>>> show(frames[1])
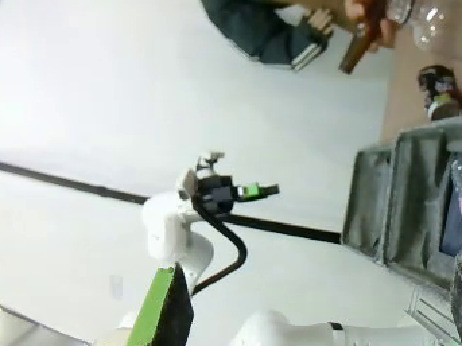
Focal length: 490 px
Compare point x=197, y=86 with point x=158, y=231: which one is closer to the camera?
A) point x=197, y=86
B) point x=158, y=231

B

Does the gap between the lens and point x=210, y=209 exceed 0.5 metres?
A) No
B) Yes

B

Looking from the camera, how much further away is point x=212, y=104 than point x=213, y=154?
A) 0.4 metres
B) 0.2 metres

A

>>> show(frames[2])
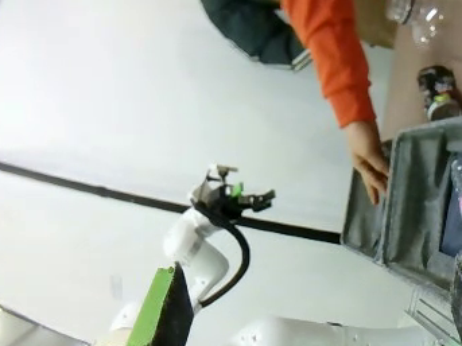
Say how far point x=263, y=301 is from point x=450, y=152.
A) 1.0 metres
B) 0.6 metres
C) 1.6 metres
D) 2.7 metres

A

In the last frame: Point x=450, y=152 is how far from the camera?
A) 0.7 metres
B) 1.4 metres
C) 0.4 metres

A

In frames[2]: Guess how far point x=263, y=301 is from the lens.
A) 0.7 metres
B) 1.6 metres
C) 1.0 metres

B

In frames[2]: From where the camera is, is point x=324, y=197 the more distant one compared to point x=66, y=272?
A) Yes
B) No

B

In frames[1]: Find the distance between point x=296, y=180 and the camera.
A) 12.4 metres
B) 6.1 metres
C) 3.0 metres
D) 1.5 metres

D

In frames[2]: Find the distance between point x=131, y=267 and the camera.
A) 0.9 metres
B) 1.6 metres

B

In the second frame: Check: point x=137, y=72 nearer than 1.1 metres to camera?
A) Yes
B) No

B

